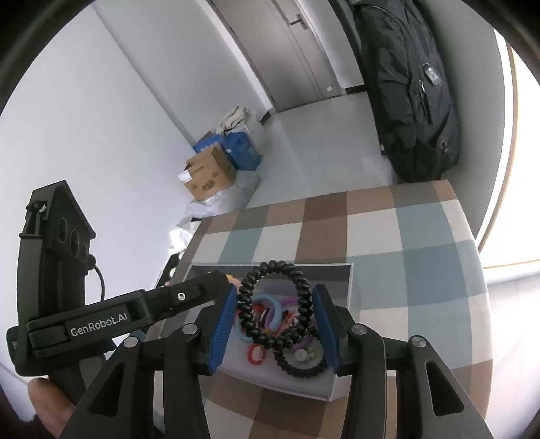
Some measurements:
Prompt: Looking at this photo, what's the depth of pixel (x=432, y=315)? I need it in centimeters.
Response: Somewhere near 13.5 centimeters.

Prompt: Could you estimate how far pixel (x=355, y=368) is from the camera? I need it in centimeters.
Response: Its depth is about 6.2 centimeters.

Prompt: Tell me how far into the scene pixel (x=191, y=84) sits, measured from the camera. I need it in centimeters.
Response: Looks like 120.9 centimeters.

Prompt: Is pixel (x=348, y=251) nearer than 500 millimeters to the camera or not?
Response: yes

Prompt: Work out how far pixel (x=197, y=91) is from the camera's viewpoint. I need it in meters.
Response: That's 1.272 meters.

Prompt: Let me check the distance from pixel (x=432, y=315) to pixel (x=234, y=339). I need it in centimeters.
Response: My estimate is 20.4 centimeters.

